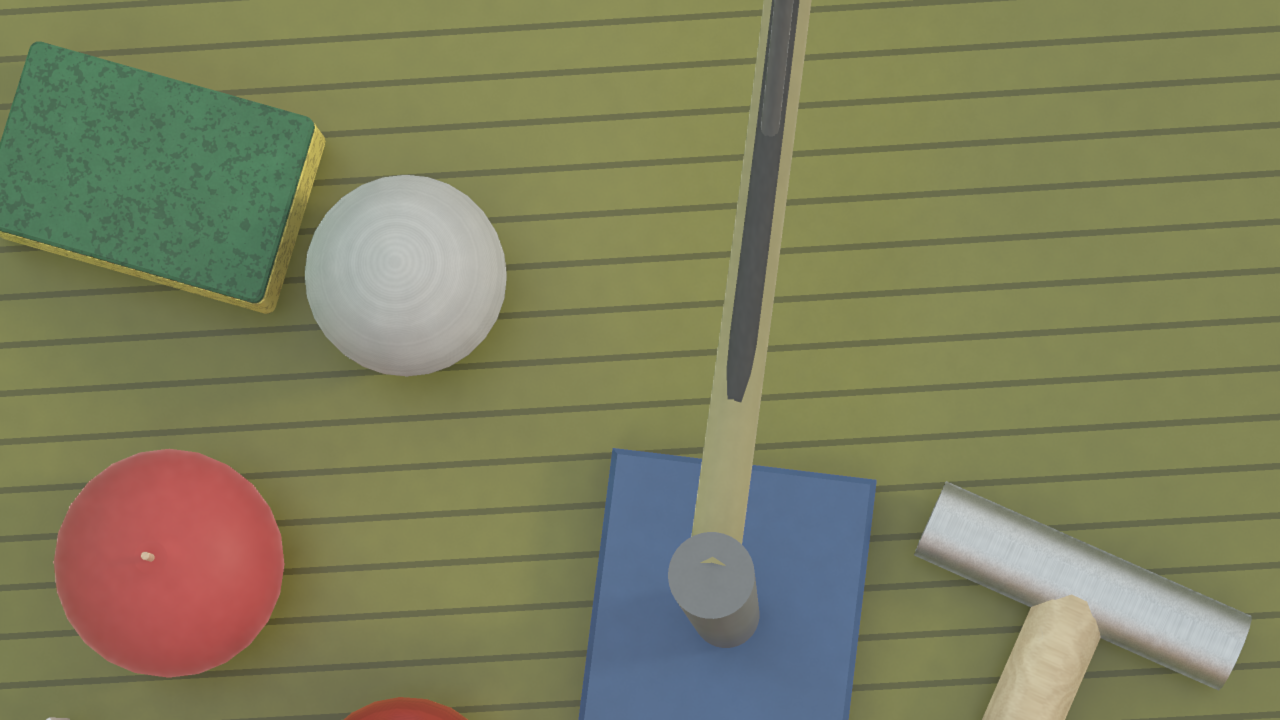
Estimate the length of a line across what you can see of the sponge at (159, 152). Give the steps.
Actual size ~ 6.7 cm
Endpoints: (125, 273), (180, 81)
Apparent size = sqrt((180 - 125)**2 + (273 - 81)**2) = 200 px
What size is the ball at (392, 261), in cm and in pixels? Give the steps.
Actual size ~ 6.6 cm
Endpoints: (335, 204), (476, 346)
Apparent size = sqrt((476 - 335)**2 + (346 - 204)**2) = 200 px
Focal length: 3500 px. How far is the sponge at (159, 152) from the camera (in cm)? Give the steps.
Depth = focal length * actual size / apparent size = 3500 * 6.7 / 200 = 117.2 cm
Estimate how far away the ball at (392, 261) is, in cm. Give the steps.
Depth = focal length * actual size / apparent size = 3500 * 6.6 / 200 = 115.5 cm
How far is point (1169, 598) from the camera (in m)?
1.150
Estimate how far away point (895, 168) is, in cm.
119.4
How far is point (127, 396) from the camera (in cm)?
119.6
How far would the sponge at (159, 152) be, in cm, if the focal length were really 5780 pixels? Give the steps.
Depth = focal length * actual size / apparent size = 5780 * 6.7 / 200 = 193.6 cm
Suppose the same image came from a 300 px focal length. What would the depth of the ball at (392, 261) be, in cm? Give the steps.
Depth = focal length * actual size / apparent size = 300 * 6.6 / 200 = 9.9 cm
